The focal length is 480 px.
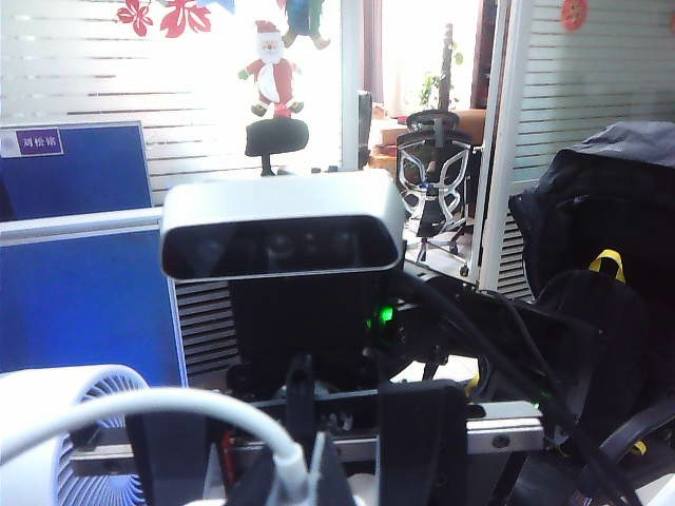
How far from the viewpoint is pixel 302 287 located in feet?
0.612

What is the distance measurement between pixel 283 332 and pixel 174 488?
2.54 inches

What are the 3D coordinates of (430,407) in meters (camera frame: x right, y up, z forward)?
(0.028, -0.050, 0.157)

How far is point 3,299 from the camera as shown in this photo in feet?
1.972

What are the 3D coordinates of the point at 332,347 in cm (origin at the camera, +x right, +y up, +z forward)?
(-0.6, -3.8, 19.7)

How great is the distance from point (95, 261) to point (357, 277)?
1.814 feet

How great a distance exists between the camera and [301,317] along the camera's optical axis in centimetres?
19.1

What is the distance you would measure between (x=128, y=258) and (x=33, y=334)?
0.508ft

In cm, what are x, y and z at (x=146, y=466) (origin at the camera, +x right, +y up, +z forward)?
(-6.4, -6.8, 15.5)

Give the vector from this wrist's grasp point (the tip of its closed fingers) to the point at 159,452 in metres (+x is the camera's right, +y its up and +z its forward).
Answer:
(-0.051, -0.026, 0.060)

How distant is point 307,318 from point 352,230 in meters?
0.048

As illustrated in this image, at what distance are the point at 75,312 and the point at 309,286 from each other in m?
0.576

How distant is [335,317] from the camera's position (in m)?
0.193

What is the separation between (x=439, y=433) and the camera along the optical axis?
157 mm

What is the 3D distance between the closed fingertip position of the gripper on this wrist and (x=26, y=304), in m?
0.655

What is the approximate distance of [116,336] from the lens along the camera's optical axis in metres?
0.676

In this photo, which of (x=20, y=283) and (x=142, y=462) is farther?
(x=20, y=283)

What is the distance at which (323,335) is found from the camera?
0.640ft

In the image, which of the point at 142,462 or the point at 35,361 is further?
the point at 35,361

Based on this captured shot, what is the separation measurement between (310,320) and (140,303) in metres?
0.554

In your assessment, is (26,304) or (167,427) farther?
(26,304)

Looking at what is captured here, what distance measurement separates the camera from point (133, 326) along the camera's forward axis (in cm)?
68.0

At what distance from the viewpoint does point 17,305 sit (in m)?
0.610
